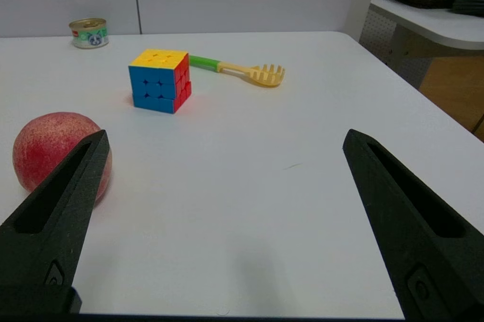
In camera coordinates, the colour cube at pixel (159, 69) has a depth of 0.34m.
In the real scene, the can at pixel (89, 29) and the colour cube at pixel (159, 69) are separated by 0.27m, point to point.
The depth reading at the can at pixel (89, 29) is 0.53m.
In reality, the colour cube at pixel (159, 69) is 0.07m wide.
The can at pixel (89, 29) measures 0.06m across.
